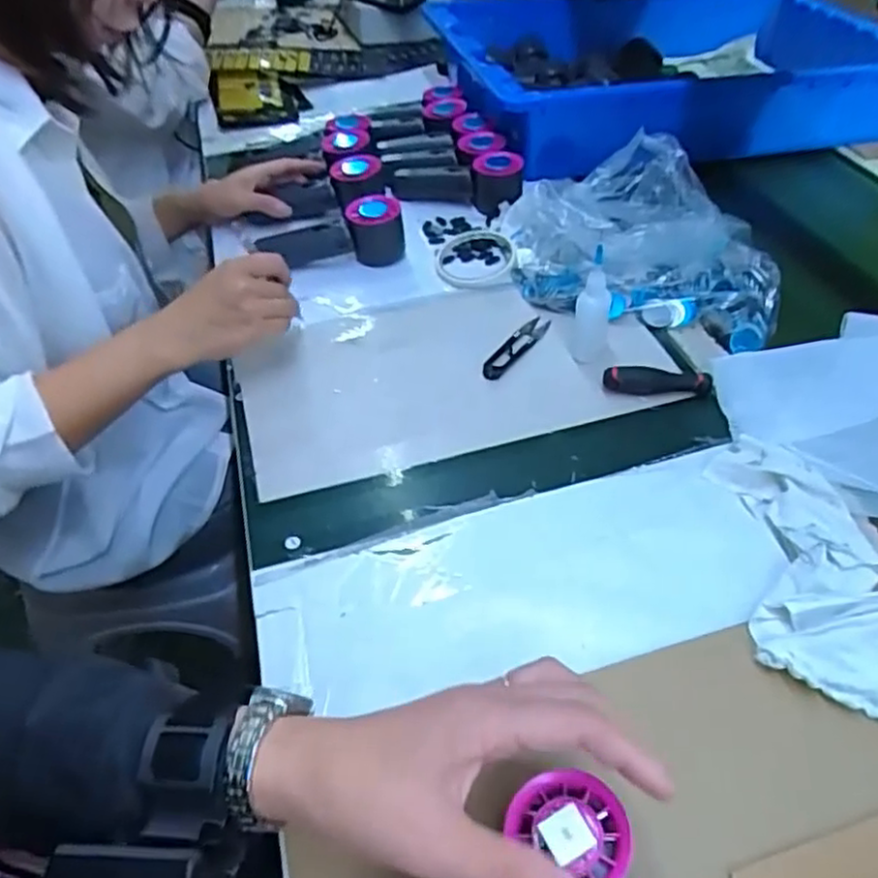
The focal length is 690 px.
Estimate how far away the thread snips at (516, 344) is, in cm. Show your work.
Edges: (483, 377), (547, 318)
Physical size ~ 8.1 cm
Apparent size = sqrt((547 - 483)**2 + (377 - 318)**2) = 87 px
Depth = focal length * physical size / apparent size = 690 * 8.1 / 87 = 64.2 cm
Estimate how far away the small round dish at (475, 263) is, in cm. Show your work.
Edges: (435, 259), (514, 258)
Physical size ~ 8.6 cm
Apparent size = sqrt((514 - 435)**2 + (259 - 258)**2) = 79 px
Depth = focal length * physical size / apparent size = 690 * 8.6 / 79 = 75.1 cm
